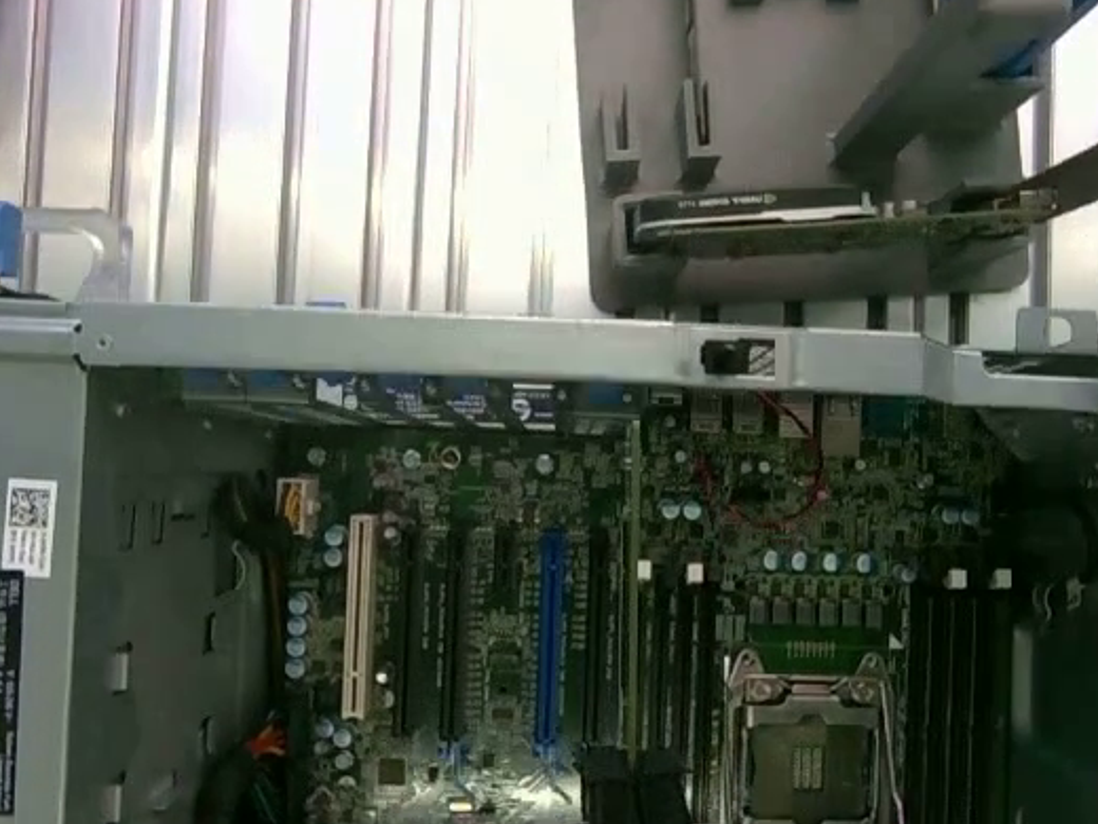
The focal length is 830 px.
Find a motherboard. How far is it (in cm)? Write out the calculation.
Pixel: (685, 579)
Endpoints: (284, 631), (909, 619)
Apparent size = sqrt((909 - 284)**2 + (631 - 619)**2) = 625 px
Real size ~ 27.3 cm
Depth = focal length * real size / apparent size = 830 * 27.3 / 625 = 36.3 cm
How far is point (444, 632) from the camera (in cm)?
36.3
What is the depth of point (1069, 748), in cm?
33.0
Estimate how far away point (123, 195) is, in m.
0.38
